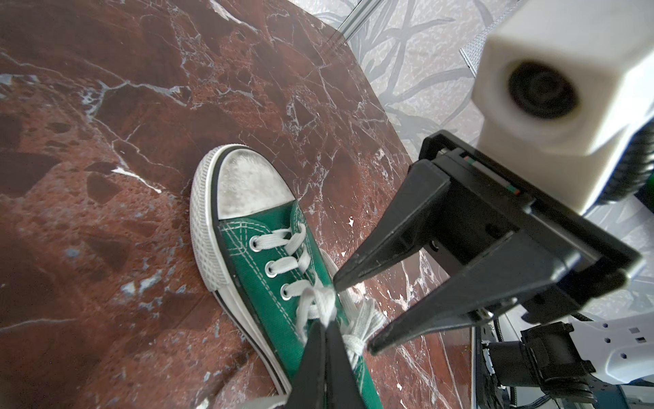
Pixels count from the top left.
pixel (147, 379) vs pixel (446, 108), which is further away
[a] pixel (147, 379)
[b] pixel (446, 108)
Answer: [b] pixel (446, 108)
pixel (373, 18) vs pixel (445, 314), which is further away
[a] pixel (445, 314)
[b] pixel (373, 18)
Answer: [b] pixel (373, 18)
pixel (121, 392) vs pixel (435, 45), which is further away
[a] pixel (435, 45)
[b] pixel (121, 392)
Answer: [a] pixel (435, 45)
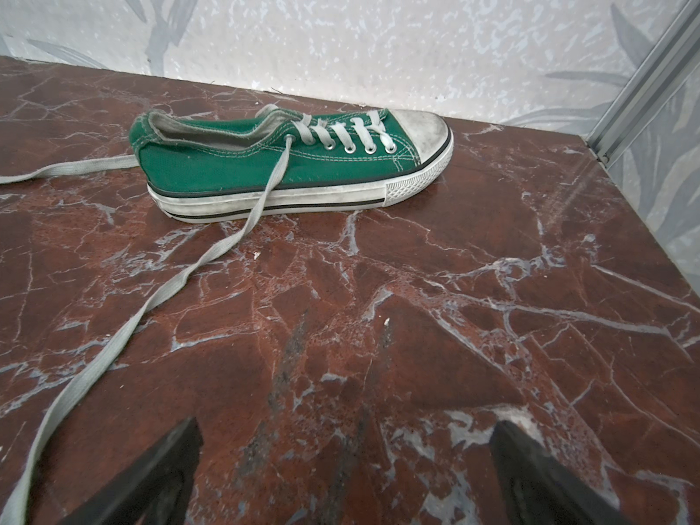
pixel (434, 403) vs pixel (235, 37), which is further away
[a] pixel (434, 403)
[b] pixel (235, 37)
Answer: [b] pixel (235, 37)
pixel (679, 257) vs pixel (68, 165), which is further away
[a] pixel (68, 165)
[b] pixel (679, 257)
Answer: [b] pixel (679, 257)
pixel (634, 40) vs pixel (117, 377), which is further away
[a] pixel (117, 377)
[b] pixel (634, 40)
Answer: [b] pixel (634, 40)
